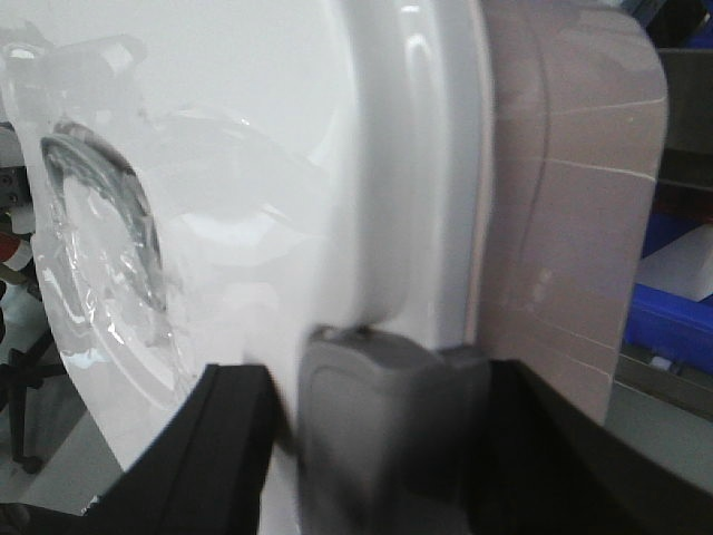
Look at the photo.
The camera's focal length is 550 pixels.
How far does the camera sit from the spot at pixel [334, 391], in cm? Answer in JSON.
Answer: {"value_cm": 9.4}
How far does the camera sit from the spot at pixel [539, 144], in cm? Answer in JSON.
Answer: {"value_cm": 10.1}
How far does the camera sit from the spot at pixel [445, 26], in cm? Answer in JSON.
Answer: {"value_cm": 8.4}
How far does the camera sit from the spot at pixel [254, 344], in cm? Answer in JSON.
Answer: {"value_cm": 11.4}
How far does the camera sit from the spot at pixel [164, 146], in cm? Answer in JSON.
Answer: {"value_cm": 12.6}
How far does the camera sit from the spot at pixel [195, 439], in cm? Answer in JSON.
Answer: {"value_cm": 8.4}
